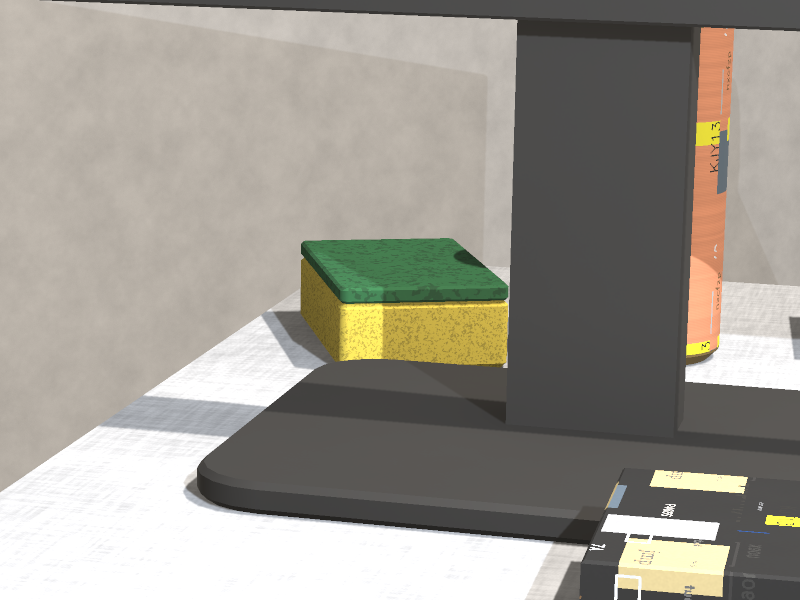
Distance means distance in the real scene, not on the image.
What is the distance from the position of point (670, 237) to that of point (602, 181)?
0.028 meters

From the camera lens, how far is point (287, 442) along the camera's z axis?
0.748 m

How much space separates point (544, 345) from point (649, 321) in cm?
3.5

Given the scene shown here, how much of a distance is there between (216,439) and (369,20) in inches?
108.84

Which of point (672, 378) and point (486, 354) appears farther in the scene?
point (486, 354)

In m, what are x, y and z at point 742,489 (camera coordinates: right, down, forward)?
(0.093, 0.051, 0.640)

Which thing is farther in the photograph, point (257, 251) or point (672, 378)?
point (257, 251)

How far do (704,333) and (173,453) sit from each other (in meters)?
0.234

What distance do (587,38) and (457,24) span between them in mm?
2871

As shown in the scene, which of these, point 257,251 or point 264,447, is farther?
point 257,251

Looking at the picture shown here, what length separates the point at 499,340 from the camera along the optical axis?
2.924 feet

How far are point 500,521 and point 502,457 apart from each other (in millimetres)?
52

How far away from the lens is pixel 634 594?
57.7 cm

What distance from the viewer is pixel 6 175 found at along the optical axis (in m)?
3.260

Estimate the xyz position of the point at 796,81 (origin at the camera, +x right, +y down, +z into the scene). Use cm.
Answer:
(66.3, -36.5, 396.3)

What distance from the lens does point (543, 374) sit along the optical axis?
2.521 ft

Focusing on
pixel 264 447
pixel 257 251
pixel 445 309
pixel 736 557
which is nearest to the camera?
pixel 736 557

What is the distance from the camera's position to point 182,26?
3356 mm

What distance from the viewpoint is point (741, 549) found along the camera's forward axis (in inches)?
23.17

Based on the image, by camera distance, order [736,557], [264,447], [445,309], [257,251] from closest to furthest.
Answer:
1. [736,557]
2. [264,447]
3. [445,309]
4. [257,251]

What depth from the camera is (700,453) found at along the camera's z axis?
74.4 centimetres

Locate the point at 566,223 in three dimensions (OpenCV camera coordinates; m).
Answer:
(0.053, -0.024, 0.757)

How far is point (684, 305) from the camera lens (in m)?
0.767
